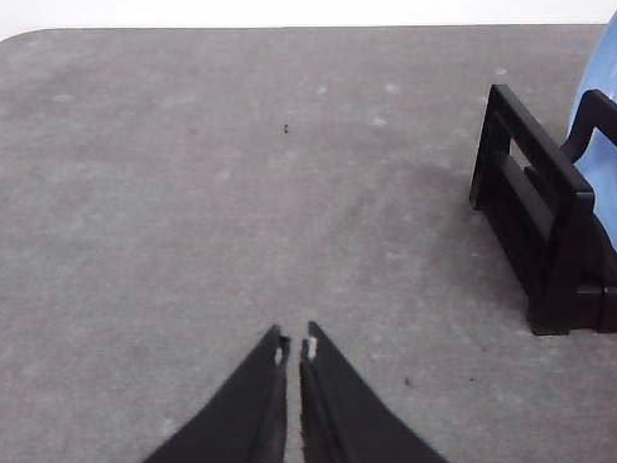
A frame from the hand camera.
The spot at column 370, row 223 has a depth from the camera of 0.360 m.
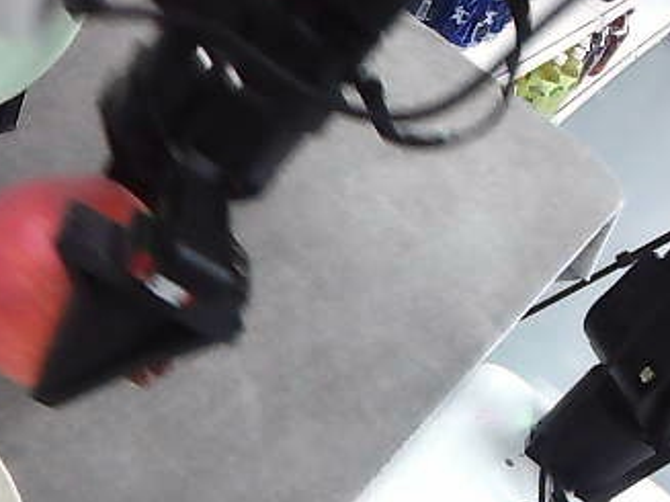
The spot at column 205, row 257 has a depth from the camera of 0.298 m.
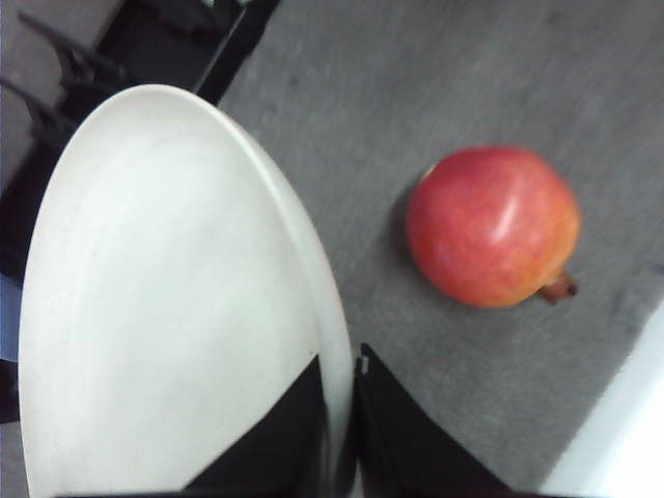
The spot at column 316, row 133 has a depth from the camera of 0.318 m.
